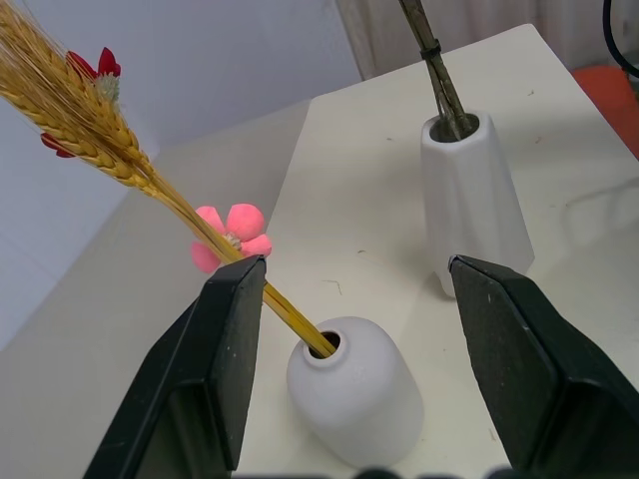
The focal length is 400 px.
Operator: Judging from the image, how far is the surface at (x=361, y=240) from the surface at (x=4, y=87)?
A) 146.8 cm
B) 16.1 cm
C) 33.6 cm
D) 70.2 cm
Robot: C
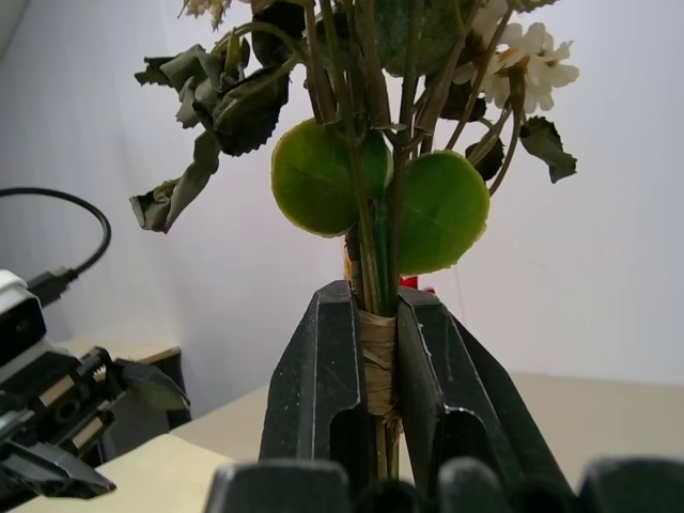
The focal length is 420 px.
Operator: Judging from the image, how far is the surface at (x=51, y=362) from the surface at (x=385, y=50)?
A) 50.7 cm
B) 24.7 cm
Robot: B
